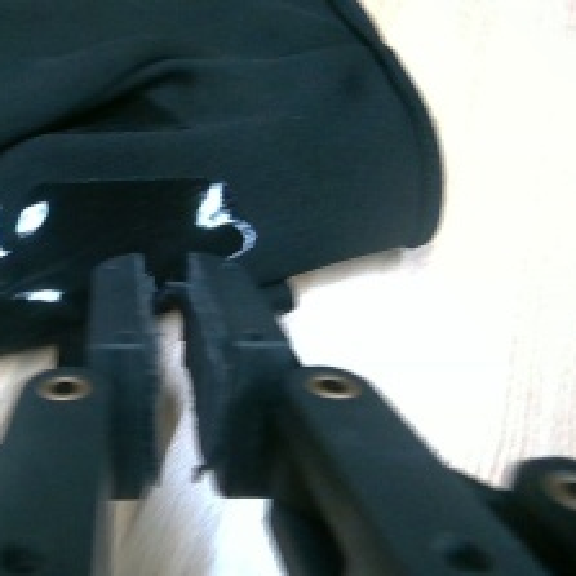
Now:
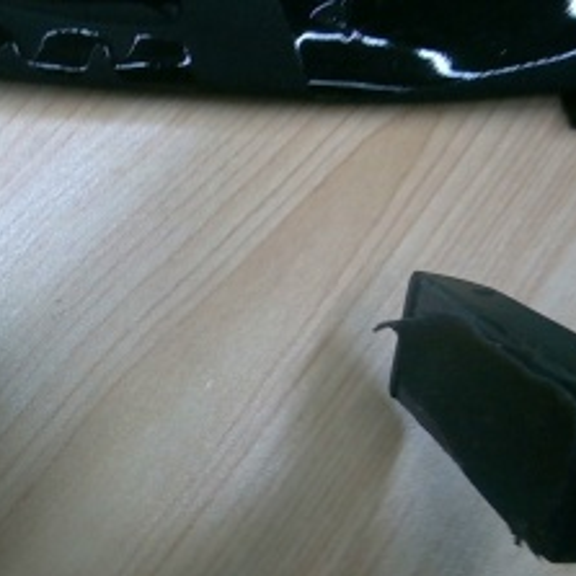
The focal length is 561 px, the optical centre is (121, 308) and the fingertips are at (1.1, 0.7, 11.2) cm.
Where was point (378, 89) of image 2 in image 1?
[33, 330]
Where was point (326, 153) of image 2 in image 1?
out of view
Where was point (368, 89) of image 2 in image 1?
[22, 332]
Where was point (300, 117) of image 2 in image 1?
out of view
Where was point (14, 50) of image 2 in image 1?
out of view
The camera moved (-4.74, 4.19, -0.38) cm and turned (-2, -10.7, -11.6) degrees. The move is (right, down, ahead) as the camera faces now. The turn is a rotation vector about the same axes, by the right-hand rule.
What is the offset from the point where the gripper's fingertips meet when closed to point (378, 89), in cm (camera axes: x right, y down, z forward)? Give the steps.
Match in image 1: (33, 330)
Lens distortion: small
Without the rotation = (33, 330) rotated by (2, 10.7, 11.6) degrees = (137, 303)
Shift in x = 137 - 378 = -241 px
Pixels from centre = 137 - 121 = 16 px
Depth = (focal length * move right - pixels from centre * move ahead) / shift = (561 * (-4.74) - 16 * (-0.38)) / (-241) = (-2659.14 - (-6.08)) / (-241) = -2653.06 / (-241) = 11.0 cm
Right of the camera = (x - centre x) * depth / focal length = (378 - 121) * 11.0 / 561 = 5.0 cm
Down from the camera = (y - centre y) * depth / focal length = (89 - 308) * 11.0 / 561 = -4.3 cm
Offset = (right, down, depth) - fingertips = (5.0, -4.3, 11.0) - (1.1, 0.7, 11.2) = (3.9, -5.0, -0.2) cm
Is that point where the fingertips would close? no
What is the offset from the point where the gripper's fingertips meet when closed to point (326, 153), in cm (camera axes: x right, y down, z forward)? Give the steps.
Match in image 1: out of view, so can't triangulate
Estimated depth ~ 11.8 cm
Right of the camera = (x - centre x) * depth / focal length = (326 - 121) * 11.8 / 561 = 4.3 cm
Down from the camera = (y - centre y) * depth / focal length = (153 - 308) * 11.8 / 561 = -3.3 cm
Offset = (right, down, depth) - fingertips = (4.3, -3.3, 11.8) - (1.1, 0.7, 11.2) = (3.2, -4.0, 0.6) cm
Is that point where the fingertips would close? no
